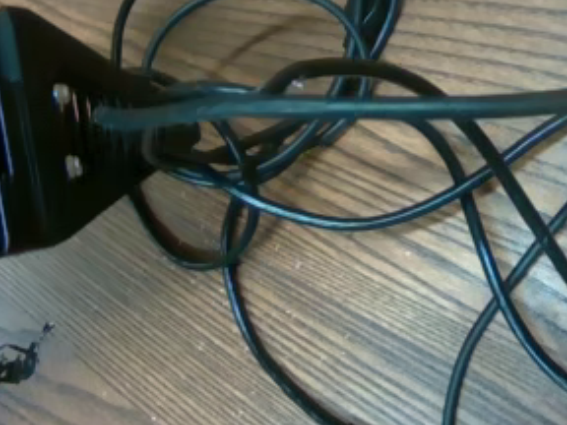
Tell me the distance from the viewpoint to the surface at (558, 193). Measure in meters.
The depth is 0.217 m.
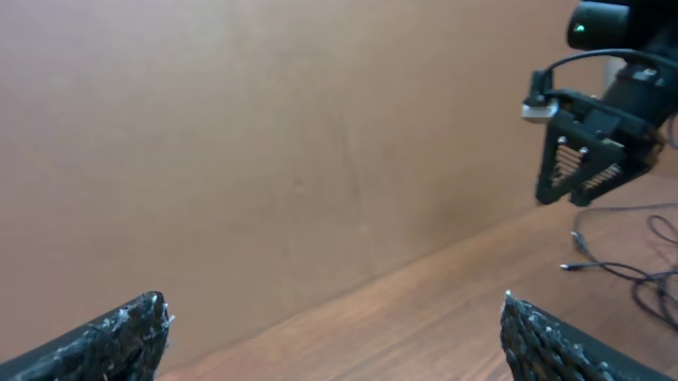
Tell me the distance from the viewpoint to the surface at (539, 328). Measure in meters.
The depth is 0.078 m.
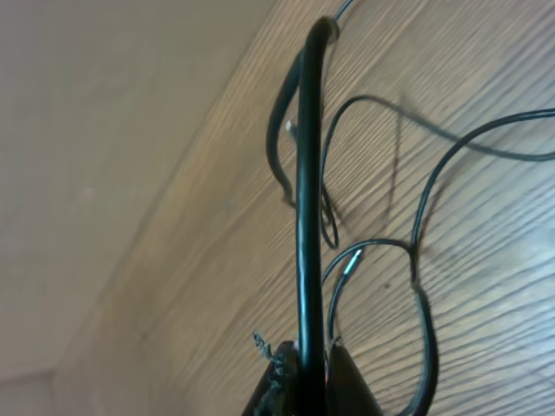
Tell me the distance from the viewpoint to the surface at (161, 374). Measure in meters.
The depth is 0.709 m.
